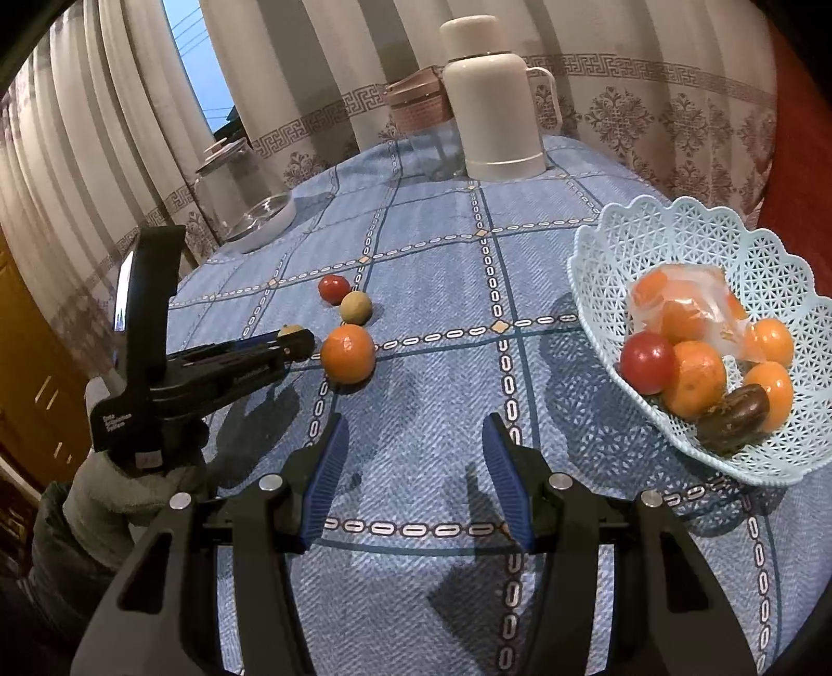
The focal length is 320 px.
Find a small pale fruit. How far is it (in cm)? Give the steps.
Location: (356, 306)
Opposite edges: (339, 307), (372, 307)
Size in the image = 372 - 339 = 33 px
Actual size ≈ 2.6 cm
Depth = focal length · actual size / size in the image = 320 · 2.6 / 33 = 25.2 cm
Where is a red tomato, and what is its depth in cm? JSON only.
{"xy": [648, 360], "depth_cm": 11.3}
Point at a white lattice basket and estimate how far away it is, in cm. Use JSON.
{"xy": [634, 238], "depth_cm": 18.1}
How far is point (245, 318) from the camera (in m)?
0.33
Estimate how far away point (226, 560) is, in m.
0.14
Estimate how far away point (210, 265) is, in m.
0.50
